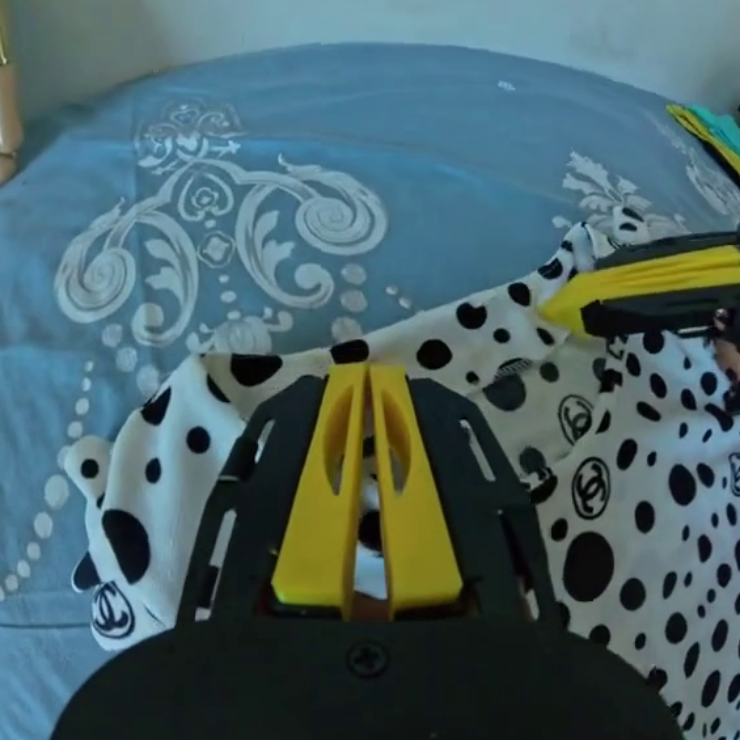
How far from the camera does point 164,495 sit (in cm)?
15.2

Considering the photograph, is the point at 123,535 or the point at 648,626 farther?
the point at 648,626

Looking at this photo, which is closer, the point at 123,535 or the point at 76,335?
the point at 123,535

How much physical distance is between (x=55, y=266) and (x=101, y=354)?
12.1 cm

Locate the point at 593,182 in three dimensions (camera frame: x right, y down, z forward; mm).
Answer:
(286, -241, 385)

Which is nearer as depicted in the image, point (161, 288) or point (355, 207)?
point (161, 288)

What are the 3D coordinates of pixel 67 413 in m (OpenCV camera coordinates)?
(-0.216, 0.029, 0.208)

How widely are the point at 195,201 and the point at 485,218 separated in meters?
0.268

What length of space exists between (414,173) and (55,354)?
35.7cm

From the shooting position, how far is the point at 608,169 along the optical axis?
1.340 feet

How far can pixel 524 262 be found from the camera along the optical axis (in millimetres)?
308

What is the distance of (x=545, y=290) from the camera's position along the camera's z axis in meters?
0.278

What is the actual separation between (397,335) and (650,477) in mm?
230

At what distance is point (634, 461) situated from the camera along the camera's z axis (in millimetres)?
233

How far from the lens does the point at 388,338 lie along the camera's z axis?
0.252 m

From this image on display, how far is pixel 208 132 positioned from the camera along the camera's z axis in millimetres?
333

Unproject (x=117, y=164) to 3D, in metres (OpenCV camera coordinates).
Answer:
(-0.272, -0.224, 0.306)

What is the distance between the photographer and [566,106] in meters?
0.470

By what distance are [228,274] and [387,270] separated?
124 mm

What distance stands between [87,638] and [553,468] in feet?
1.078

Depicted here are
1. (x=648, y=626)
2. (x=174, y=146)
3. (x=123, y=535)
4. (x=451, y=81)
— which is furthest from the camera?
(x=451, y=81)

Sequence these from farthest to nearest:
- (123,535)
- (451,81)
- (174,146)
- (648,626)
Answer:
(451,81), (174,146), (648,626), (123,535)

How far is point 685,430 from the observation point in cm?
24.8
